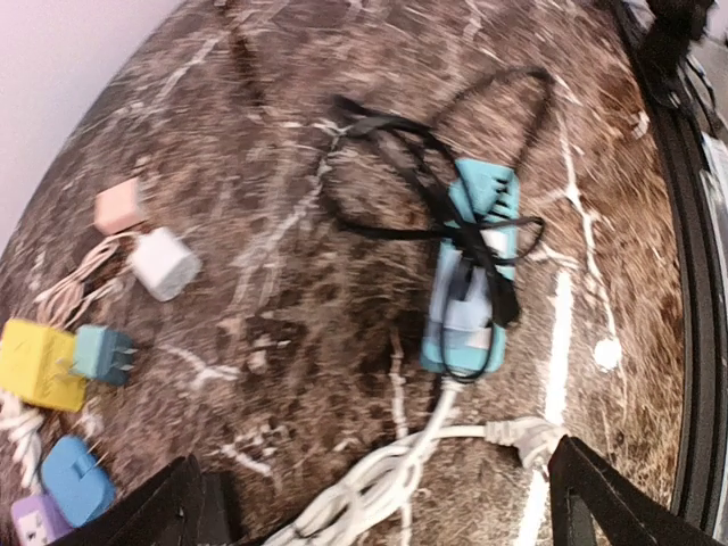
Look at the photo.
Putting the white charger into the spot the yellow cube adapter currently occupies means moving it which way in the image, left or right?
Left.

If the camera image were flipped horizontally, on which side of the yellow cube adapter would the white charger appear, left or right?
Left.

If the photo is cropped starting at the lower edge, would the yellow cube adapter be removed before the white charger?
Yes.

